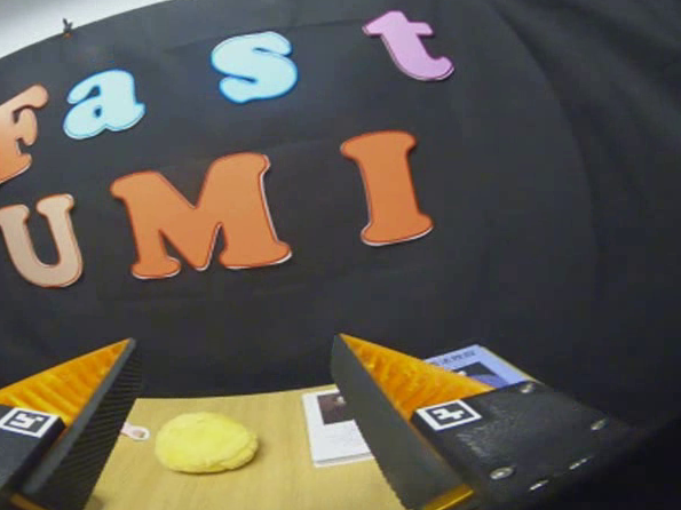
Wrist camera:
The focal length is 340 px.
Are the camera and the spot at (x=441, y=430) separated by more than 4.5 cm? yes
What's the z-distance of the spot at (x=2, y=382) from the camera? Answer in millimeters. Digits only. 543
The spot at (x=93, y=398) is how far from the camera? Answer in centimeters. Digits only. 7.8
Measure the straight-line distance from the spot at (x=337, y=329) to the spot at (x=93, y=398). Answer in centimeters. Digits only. 61.2
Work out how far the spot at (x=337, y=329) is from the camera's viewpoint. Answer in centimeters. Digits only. 67.8
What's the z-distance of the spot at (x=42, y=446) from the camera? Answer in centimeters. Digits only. 4.8
